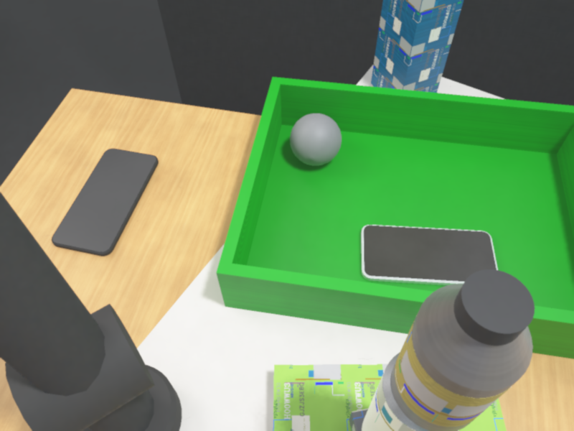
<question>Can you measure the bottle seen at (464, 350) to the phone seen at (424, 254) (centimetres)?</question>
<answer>35.7</answer>
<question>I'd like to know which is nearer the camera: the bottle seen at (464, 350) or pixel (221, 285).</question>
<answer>bottle seen at (464, 350)</answer>
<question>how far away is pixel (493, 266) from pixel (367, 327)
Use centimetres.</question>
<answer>16.2</answer>
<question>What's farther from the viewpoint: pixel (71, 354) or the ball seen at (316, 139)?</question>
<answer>ball seen at (316, 139)</answer>
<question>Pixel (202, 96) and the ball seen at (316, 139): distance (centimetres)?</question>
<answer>67.0</answer>
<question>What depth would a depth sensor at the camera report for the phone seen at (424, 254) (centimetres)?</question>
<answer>56.6</answer>
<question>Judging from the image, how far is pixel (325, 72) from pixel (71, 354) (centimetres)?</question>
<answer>88.7</answer>
